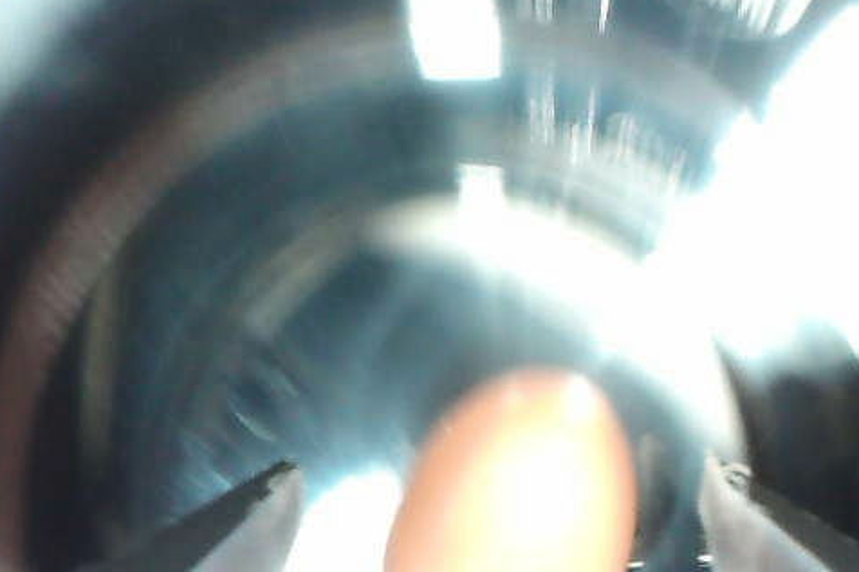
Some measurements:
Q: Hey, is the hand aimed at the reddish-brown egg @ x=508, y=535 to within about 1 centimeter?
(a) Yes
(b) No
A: b
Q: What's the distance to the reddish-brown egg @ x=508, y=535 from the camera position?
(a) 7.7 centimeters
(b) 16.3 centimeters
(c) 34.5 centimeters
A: b
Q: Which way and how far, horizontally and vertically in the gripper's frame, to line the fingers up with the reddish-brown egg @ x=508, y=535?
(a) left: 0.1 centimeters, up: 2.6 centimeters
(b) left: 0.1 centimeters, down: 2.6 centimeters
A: b
